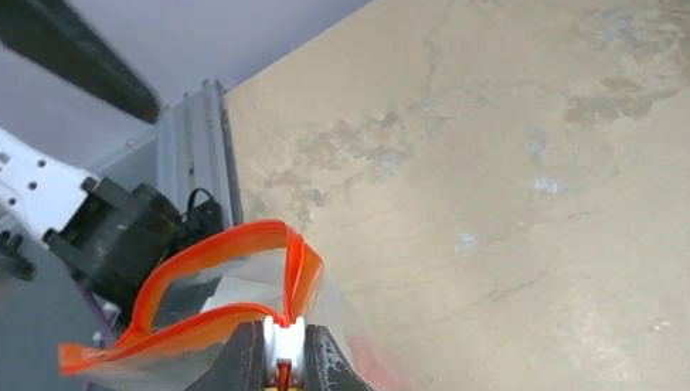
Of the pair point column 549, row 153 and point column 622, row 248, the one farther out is point column 549, row 153.
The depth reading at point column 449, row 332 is 42.7 centimeters.
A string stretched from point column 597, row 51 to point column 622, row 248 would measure 17.5 centimeters.
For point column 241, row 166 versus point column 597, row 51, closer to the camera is point column 597, row 51.
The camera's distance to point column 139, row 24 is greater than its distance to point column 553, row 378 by 28.8 centimeters.
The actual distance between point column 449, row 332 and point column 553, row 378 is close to 7.4 centimeters.
